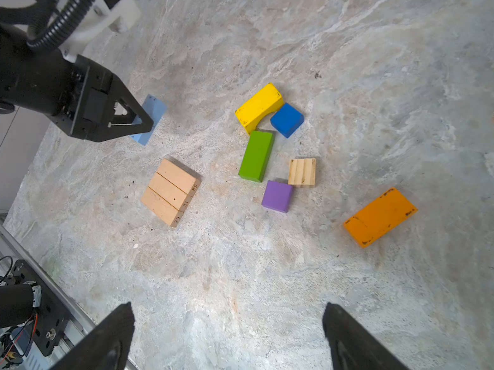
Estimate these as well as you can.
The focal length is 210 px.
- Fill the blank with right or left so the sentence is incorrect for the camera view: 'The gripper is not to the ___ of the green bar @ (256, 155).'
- Left.
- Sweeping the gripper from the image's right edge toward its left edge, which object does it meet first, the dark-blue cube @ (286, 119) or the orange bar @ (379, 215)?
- The orange bar.
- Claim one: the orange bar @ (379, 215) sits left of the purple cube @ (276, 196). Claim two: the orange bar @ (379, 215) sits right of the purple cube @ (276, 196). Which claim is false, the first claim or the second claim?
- The first claim.
